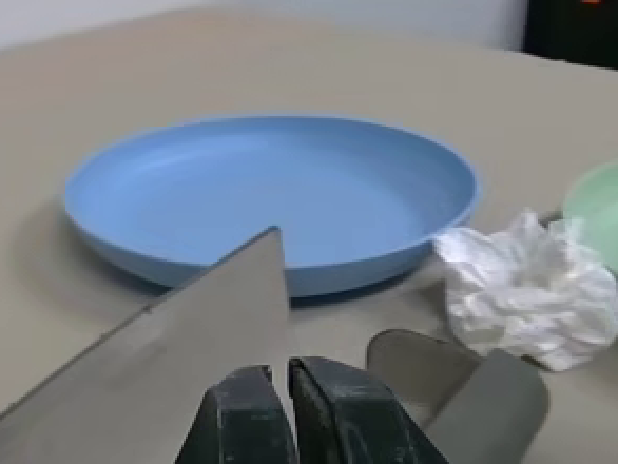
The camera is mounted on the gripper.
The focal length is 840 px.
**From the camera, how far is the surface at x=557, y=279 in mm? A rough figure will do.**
273

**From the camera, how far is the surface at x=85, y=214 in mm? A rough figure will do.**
354

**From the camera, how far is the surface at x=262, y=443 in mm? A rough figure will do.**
76

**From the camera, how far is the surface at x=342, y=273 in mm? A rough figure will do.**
298

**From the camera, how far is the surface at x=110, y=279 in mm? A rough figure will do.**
329

